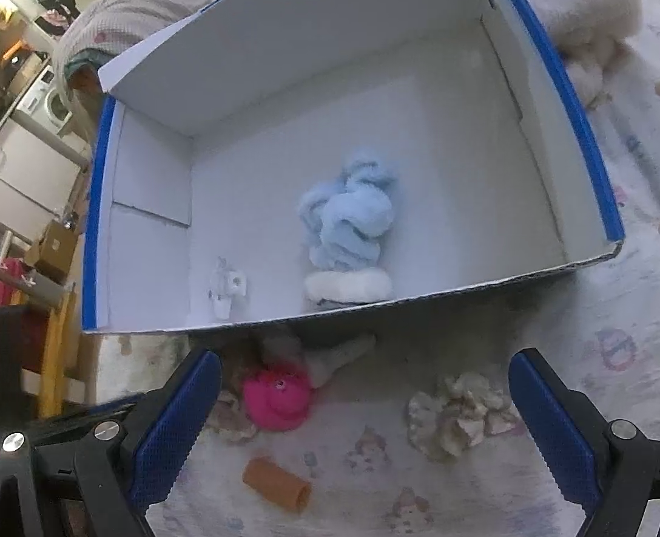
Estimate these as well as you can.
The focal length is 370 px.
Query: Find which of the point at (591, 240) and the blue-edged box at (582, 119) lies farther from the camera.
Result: point at (591, 240)
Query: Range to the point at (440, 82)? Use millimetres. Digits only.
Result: 253
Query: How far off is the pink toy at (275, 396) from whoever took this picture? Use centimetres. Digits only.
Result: 22.2
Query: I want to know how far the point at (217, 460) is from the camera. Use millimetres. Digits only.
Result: 264
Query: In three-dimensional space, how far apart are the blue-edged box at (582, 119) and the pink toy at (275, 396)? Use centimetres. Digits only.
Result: 21.6
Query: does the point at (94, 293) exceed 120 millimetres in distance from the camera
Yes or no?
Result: Yes
